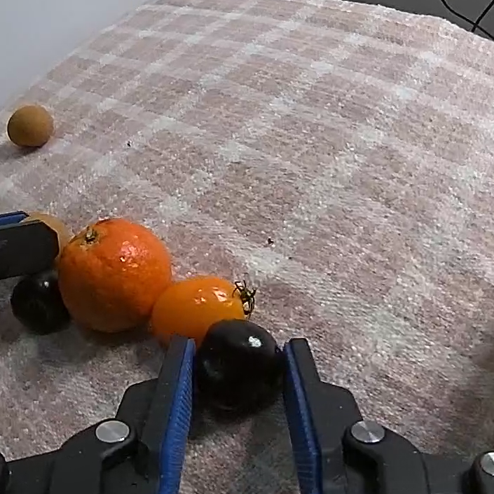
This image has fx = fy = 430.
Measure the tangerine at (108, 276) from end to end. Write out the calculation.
True size ≈ 3.9 cm
Edges: (79, 323), (141, 225)
Size in the image = √((141 - 79)² + (323 - 225)²) = 116 px
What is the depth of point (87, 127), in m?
0.229
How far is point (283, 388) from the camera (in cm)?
11.3
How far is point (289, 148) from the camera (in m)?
0.185
